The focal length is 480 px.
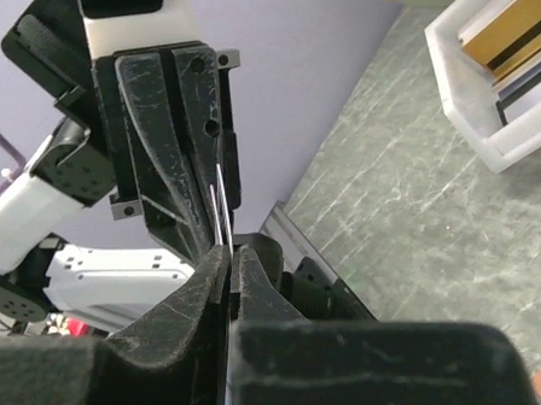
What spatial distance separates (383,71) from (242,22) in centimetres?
22.6

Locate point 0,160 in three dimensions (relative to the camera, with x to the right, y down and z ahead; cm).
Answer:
(-39.9, -6.2, 68.3)

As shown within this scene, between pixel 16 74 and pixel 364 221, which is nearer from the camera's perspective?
pixel 364 221

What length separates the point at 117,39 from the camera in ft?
0.791

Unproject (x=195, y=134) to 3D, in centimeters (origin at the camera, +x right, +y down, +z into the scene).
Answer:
(-3.8, -3.4, 23.6)

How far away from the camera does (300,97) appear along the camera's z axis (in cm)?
77.7

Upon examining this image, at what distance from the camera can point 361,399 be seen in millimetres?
31

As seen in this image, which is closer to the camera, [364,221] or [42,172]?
[42,172]

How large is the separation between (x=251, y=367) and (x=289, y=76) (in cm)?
76.0

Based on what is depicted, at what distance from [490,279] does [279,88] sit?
472mm

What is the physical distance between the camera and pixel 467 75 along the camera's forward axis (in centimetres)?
46.3

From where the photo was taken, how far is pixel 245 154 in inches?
31.03

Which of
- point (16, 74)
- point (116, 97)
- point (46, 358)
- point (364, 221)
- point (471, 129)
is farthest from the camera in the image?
point (16, 74)

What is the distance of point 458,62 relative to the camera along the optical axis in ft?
1.537

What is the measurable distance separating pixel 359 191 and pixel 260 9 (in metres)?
0.321

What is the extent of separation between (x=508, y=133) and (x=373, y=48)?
1.437 feet

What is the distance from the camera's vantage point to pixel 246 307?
0.092 meters

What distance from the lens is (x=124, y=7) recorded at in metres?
0.235

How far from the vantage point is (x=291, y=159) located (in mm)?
810

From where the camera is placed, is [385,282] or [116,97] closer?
[116,97]

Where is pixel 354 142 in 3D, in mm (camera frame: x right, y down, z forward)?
(122, -87, 698)

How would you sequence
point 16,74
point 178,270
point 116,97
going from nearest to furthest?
point 116,97
point 178,270
point 16,74

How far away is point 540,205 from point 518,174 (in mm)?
42
